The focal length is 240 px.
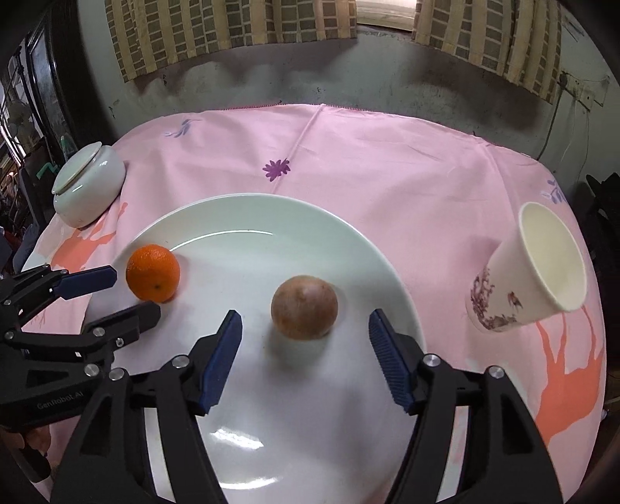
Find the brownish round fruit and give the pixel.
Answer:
(304,307)

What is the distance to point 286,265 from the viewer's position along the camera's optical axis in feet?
0.582

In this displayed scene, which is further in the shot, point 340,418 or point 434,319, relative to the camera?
point 434,319

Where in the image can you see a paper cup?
[535,271]

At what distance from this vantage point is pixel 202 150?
0.277 m

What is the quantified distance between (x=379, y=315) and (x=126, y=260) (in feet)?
0.669

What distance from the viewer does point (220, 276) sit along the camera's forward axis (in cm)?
17.9

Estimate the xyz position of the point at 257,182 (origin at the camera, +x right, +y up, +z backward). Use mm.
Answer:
(-50, 73, -231)

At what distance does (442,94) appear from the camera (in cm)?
54.3

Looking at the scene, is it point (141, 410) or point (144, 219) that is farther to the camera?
point (144, 219)

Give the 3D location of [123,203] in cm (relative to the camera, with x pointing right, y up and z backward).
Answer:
(-24.2, 6.6, -24.1)

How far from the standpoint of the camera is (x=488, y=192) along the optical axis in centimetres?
20.1

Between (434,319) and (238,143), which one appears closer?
(434,319)

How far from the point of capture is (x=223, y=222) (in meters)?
0.190

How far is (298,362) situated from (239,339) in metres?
0.049

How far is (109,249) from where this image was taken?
207mm

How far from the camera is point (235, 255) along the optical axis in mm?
185

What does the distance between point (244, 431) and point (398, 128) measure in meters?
0.356

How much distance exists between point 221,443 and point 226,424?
0.016 meters
